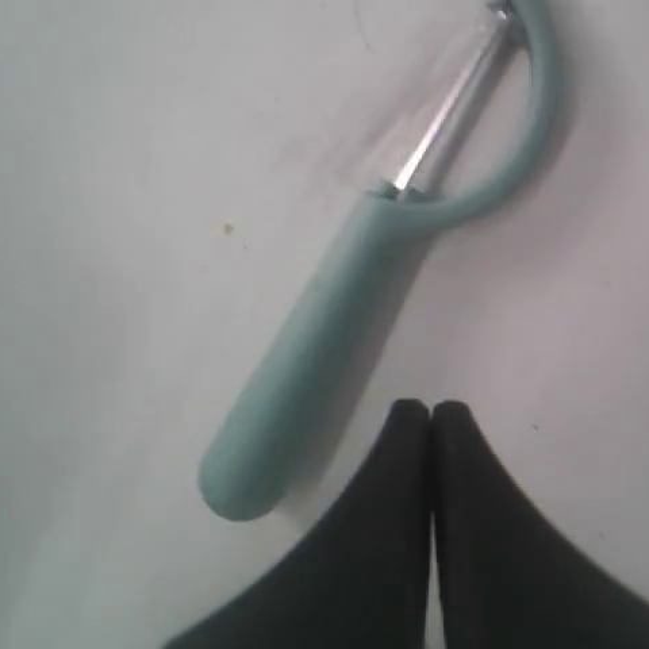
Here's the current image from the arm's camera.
Does the hand's line of travel pass the peeler at pixel column 318, row 365 at a distance of 0.5 inches or less? Answer: no
From the tips of the fingers, how far forward along the approach axis is the peeler at pixel column 318, row 365 (inches)? Number only. Answer: 2.4
